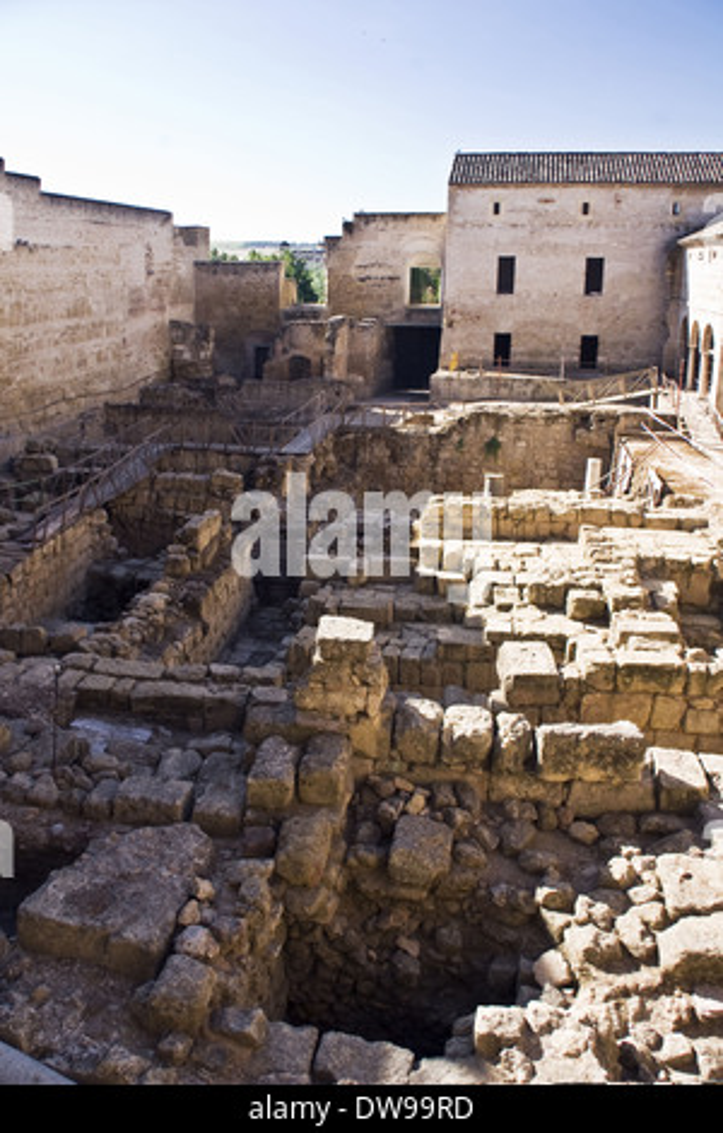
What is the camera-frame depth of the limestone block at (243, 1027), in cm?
485.2
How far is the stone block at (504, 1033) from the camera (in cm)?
492.2
